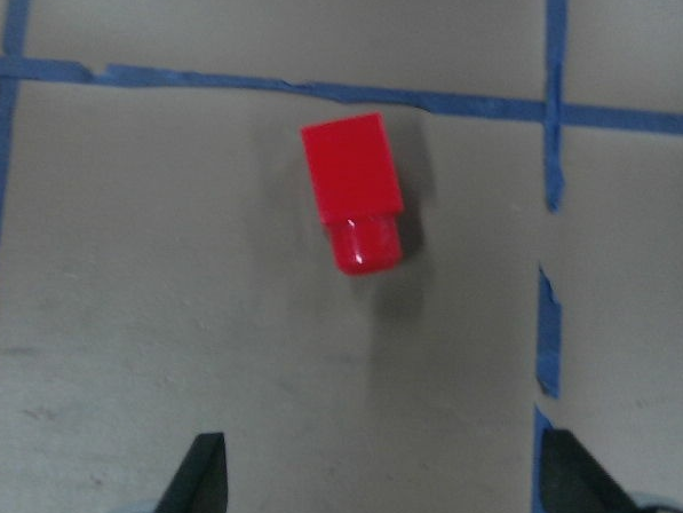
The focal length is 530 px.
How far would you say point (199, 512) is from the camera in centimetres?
12.1

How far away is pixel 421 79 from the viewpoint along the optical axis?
0.234 m

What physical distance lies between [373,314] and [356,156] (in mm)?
68

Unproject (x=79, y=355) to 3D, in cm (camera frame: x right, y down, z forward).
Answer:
(-10.9, 4.1, 22.1)

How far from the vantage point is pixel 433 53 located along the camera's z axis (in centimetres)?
23.5

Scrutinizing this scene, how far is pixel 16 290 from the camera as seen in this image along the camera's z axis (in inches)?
8.75

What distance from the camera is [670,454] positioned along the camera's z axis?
0.223 meters

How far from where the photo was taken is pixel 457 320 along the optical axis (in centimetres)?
22.6

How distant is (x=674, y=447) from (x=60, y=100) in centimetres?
30.1

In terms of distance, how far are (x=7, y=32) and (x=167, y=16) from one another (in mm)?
70

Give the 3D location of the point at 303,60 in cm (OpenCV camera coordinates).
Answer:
(-1.7, -8.6, 23.3)

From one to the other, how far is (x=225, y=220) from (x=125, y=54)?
86mm

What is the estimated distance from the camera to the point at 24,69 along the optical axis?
22.9 cm

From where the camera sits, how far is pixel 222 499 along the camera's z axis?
143mm

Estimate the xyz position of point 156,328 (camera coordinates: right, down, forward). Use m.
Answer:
(-0.078, 0.030, 0.223)

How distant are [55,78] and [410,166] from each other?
159 millimetres

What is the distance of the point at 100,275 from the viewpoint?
0.734 feet

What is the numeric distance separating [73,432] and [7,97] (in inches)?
5.73
